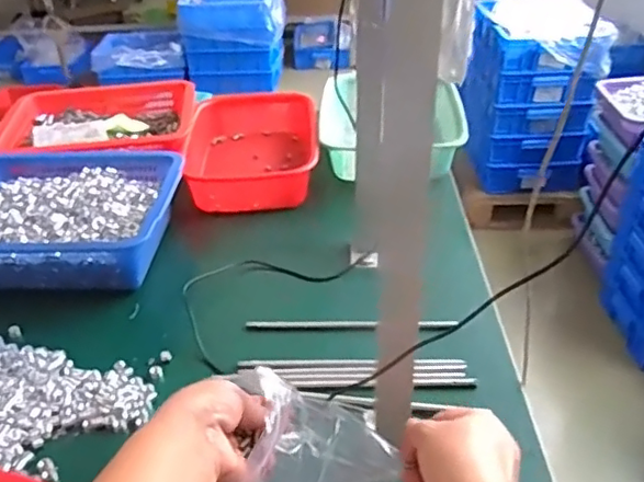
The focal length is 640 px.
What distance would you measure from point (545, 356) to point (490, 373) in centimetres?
181.4

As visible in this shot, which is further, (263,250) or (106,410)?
(263,250)

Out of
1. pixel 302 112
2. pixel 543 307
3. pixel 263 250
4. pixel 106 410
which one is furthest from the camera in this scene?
pixel 543 307

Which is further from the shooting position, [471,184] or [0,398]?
[471,184]

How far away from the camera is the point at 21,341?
73.6cm

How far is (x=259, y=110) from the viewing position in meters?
1.177

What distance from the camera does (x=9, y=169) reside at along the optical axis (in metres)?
0.922

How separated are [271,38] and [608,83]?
1442 millimetres

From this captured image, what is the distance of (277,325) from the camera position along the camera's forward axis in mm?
741

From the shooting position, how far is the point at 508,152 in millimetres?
2182

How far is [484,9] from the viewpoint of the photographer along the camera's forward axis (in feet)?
7.080

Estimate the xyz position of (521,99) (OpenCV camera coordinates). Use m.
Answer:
(0.629, -0.449, 2.058)

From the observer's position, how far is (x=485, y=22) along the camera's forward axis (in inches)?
84.41

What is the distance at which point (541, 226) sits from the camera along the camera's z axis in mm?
2276

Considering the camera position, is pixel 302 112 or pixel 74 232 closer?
pixel 74 232

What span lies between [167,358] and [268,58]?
236.7cm

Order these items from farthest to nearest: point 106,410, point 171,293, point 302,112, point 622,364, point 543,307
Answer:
point 543,307 > point 622,364 > point 302,112 > point 171,293 > point 106,410

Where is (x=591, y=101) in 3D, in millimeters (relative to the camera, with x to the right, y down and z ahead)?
(835, -434, 2027)

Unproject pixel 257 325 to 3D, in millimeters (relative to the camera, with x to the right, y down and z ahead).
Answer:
(-75, 99, 744)

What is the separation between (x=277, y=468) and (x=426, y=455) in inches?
4.71

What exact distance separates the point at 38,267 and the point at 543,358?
1987 mm

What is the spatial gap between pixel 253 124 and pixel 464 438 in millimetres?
847

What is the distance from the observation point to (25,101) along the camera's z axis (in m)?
1.116
